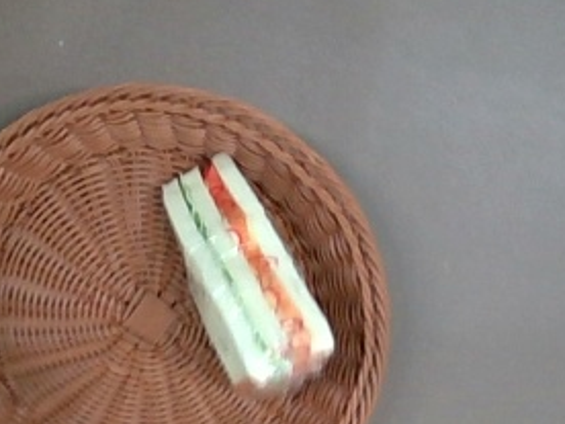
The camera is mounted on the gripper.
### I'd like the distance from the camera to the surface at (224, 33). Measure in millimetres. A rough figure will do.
512

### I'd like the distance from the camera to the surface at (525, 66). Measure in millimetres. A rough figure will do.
534

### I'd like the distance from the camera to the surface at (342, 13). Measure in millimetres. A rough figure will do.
519

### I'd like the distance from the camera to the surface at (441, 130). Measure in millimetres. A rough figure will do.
532

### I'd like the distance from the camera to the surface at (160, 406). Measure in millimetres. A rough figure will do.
511

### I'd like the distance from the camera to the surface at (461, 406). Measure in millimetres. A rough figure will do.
551

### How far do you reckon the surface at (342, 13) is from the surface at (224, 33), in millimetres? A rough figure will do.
74

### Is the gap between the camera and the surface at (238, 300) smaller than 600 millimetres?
yes

